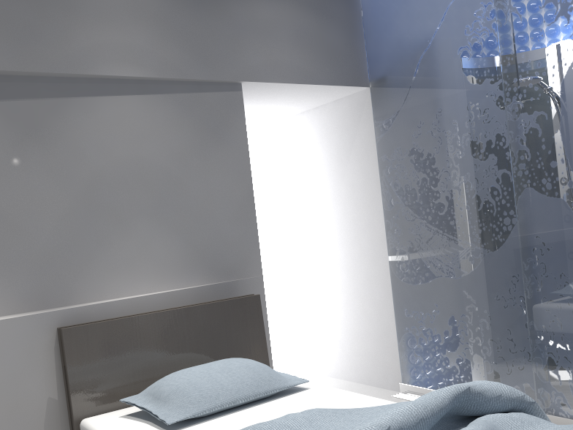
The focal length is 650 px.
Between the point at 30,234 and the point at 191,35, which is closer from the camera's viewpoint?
the point at 30,234

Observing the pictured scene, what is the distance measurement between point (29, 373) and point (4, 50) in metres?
1.45

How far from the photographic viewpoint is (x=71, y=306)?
3058 millimetres

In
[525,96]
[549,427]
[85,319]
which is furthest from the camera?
[525,96]

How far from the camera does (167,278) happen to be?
132 inches

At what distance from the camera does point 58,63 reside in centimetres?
308

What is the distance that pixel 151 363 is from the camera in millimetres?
3040

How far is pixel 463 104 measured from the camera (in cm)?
359

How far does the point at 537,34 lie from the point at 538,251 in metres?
1.05

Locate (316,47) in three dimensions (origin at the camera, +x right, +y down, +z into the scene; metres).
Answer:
(0.19, -1.02, 4.00)

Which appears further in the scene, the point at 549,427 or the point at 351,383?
the point at 351,383

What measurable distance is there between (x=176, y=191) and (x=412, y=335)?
1743mm

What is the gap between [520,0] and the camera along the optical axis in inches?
127

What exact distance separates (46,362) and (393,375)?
2.30 meters

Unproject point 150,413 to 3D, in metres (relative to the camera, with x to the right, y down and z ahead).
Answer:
(-0.55, 0.80, 2.59)

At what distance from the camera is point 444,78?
145 inches

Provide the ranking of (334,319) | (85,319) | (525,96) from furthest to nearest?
(334,319)
(525,96)
(85,319)

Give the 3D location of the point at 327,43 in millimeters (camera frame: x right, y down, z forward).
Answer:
(251, -1057, 4052)

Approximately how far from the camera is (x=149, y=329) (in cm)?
306

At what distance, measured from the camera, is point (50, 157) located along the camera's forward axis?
309cm

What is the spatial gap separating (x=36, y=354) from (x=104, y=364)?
293 millimetres

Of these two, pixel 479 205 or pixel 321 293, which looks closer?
pixel 479 205

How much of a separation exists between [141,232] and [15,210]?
611 millimetres
